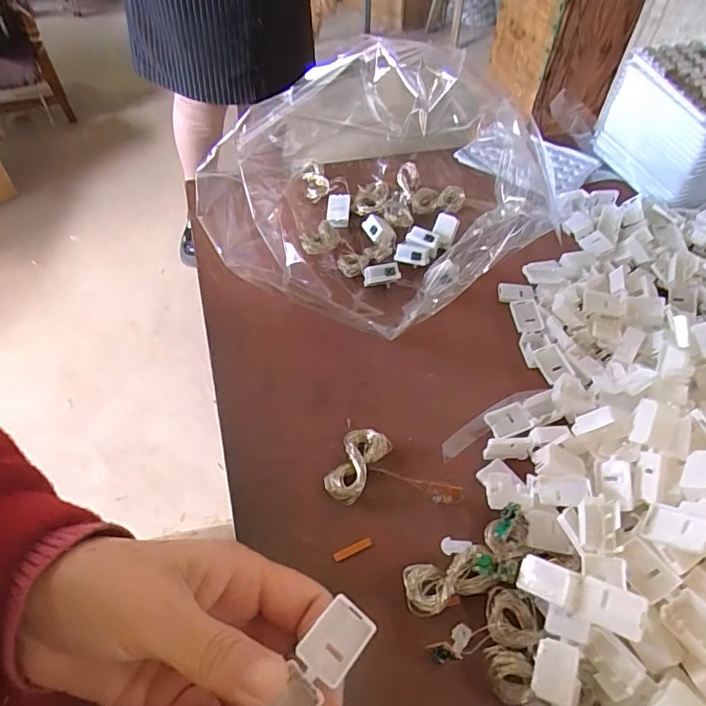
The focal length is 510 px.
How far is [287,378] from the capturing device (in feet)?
1.17

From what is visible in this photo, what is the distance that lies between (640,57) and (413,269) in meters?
0.31

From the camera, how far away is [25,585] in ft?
0.64

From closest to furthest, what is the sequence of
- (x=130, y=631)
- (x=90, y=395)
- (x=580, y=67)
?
(x=130, y=631), (x=580, y=67), (x=90, y=395)

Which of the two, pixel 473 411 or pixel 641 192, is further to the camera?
pixel 641 192

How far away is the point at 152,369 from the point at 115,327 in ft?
0.60

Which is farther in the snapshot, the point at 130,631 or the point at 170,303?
the point at 170,303

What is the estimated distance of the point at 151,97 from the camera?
182.9 cm

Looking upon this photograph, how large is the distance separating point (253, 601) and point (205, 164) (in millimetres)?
273

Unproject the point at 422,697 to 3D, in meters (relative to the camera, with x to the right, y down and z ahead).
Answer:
(0.033, 0.165, 0.244)

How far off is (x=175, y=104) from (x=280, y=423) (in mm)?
1113

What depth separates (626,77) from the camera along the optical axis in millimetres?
494

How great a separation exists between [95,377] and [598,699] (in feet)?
4.04

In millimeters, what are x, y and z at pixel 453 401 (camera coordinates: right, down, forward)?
(69, 33, 347)

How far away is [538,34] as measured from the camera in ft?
3.47

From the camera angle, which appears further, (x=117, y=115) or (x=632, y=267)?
(x=117, y=115)

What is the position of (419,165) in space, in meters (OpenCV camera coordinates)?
(0.065, -0.183, 0.499)

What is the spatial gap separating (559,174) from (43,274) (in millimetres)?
1447

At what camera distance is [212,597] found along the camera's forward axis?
0.21 meters

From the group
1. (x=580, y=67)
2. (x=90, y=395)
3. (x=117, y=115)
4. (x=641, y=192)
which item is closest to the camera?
(x=641, y=192)

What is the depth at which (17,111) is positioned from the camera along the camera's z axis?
1.83 meters

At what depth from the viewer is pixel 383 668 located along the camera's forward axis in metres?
0.25

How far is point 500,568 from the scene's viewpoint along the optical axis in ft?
0.83
